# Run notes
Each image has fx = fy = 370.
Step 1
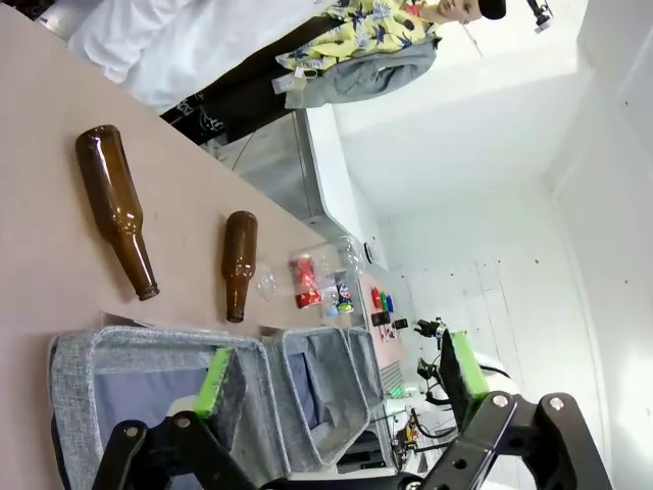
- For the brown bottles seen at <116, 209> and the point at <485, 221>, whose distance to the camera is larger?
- The point at <485, 221>
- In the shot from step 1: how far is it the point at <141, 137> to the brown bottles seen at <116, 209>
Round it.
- 17 cm
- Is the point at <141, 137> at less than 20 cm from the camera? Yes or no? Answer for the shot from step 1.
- No
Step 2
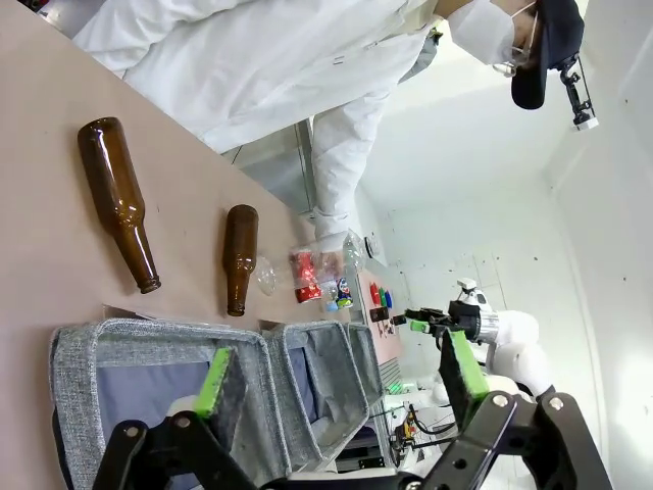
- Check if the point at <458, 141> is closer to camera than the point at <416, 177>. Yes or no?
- Yes
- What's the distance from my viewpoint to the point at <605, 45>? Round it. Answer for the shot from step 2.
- 138 cm
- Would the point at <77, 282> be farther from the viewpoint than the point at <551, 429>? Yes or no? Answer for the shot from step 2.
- Yes
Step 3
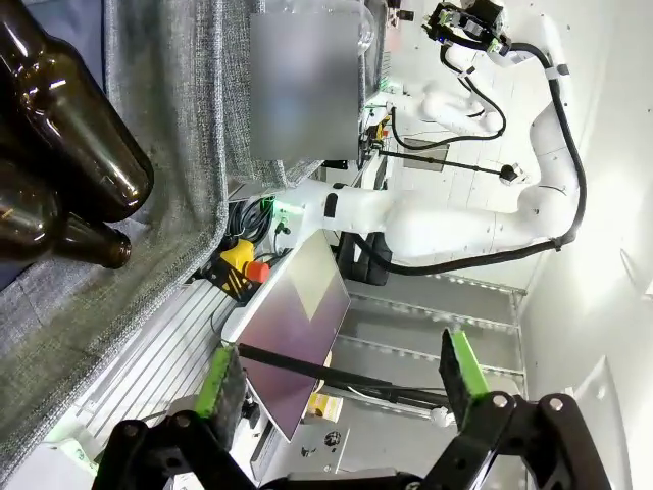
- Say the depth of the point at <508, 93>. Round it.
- 273 cm
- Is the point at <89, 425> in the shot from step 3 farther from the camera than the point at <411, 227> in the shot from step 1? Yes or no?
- No
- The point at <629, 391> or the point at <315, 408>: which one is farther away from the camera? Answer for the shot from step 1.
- The point at <629, 391>
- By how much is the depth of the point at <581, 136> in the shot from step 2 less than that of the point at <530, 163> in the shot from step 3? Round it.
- 93 cm
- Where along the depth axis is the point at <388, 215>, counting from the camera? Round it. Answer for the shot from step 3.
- 84 cm
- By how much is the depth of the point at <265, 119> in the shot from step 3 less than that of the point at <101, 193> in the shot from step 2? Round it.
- 5 cm
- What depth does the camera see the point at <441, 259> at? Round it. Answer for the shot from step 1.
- 337 cm
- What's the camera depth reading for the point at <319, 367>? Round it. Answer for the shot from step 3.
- 60 cm
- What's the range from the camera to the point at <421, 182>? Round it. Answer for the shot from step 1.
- 281 cm
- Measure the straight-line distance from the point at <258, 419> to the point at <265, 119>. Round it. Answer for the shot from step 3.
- 73 cm
